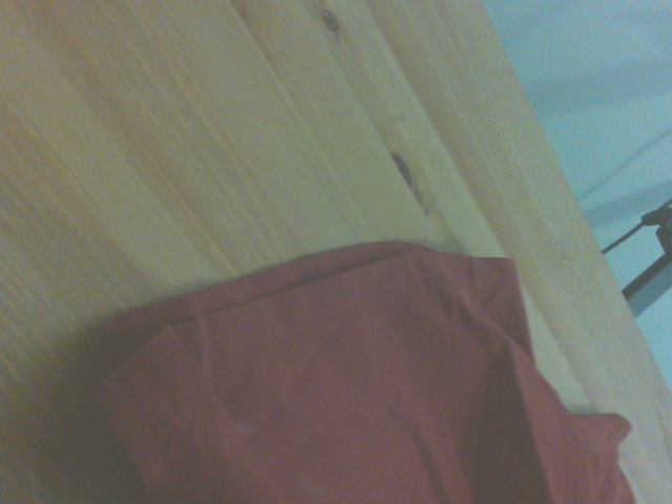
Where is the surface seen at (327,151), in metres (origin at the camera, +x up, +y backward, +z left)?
(0.048, -0.280, 0.003)

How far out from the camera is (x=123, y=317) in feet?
0.600

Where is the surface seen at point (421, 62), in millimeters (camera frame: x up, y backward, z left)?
(116, -375, -52)

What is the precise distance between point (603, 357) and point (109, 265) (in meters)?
0.419

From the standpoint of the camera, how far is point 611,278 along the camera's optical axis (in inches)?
22.07

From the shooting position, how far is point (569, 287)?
1.563 ft

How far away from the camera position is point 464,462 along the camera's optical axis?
303mm

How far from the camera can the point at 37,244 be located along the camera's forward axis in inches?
6.66

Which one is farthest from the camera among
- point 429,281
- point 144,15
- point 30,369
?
point 429,281

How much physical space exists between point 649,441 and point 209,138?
0.472m

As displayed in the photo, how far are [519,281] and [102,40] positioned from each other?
27.9 centimetres

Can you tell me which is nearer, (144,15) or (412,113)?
(144,15)

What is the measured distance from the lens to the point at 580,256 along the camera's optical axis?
1.676ft

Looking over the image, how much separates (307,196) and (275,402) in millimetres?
87

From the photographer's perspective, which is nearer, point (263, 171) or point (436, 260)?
point (263, 171)

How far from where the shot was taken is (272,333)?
0.225 metres

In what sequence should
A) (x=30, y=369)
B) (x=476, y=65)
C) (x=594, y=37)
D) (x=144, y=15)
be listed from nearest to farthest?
(x=30, y=369) < (x=144, y=15) < (x=476, y=65) < (x=594, y=37)

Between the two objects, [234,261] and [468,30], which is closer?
[234,261]

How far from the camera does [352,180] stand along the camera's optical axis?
0.290 metres

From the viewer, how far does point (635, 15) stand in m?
0.675

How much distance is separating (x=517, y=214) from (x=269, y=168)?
0.781 ft

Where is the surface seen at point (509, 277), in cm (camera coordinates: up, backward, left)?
(-1.1, -38.6, -10.7)

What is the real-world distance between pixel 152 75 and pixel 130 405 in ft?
0.361
